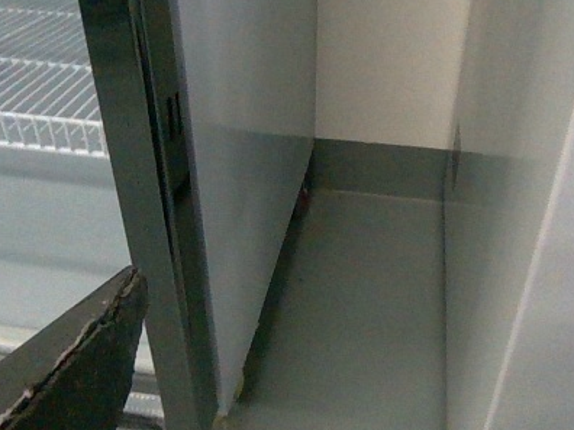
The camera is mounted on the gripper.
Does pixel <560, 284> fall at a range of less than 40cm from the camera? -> Yep
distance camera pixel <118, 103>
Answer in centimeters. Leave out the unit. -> 30.9
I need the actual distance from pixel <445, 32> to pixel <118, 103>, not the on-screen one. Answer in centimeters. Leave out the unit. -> 54.4
